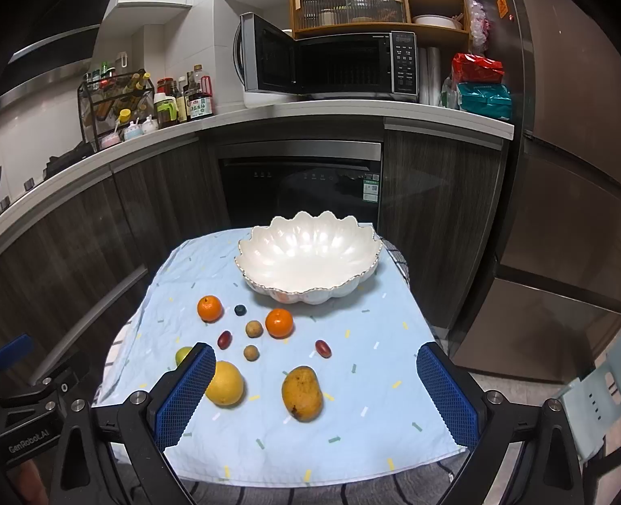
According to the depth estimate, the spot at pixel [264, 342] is 14.5 inches from the camera.
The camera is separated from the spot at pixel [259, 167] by 31.0 inches.
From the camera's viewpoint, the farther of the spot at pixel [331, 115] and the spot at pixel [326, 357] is the spot at pixel [331, 115].
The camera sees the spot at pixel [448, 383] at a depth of 2.8 inches.
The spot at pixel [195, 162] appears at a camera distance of 31.5 inches.
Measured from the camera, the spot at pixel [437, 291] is 29.4 inches away.
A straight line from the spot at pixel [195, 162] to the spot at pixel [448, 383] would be 37.2 inches long.
